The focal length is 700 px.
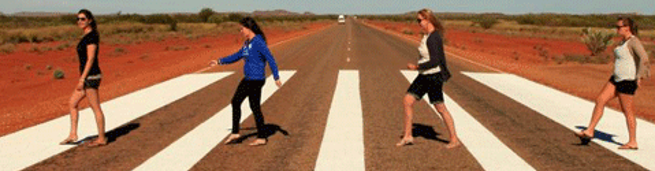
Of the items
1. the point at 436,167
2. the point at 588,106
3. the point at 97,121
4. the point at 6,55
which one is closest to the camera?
the point at 436,167

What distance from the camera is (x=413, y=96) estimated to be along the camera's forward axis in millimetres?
7322

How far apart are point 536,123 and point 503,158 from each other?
2.63 meters

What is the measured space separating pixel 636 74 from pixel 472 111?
11.7 ft

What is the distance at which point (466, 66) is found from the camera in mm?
20210

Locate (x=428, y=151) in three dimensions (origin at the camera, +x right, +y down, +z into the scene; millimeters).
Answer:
(1027, 663, 7100)

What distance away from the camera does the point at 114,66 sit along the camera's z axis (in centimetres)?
2390

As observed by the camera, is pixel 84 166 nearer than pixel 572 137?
Yes

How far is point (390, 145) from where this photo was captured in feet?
24.4

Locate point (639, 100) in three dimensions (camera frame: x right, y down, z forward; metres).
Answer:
(5.48, 0.26, 12.22)

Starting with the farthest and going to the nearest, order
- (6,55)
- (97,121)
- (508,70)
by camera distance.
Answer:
(6,55) → (508,70) → (97,121)

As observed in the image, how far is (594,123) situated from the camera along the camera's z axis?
291 inches

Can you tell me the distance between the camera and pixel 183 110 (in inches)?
417

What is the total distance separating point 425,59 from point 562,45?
35.1 m

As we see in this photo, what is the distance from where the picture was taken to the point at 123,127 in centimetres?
889

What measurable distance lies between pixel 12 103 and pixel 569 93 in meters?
10.7

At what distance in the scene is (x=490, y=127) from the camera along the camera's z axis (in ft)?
28.8

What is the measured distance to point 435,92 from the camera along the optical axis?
711 centimetres

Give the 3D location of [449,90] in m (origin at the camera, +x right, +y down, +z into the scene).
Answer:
(2.30, 0.10, 13.18)

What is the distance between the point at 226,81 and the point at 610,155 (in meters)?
9.70

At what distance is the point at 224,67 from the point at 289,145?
12.2m

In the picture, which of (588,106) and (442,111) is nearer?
(442,111)

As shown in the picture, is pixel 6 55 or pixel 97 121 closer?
pixel 97 121
